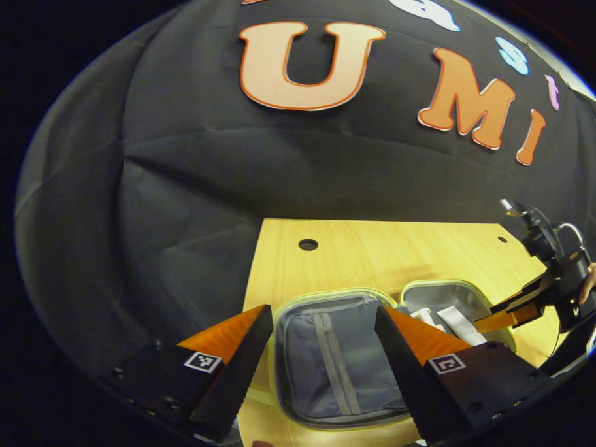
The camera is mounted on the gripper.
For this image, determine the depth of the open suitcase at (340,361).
Approximately 29.2 centimetres.
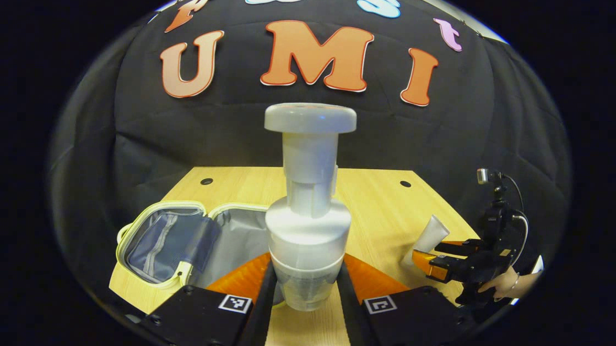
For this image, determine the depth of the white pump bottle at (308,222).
Approximately 8.6 centimetres.
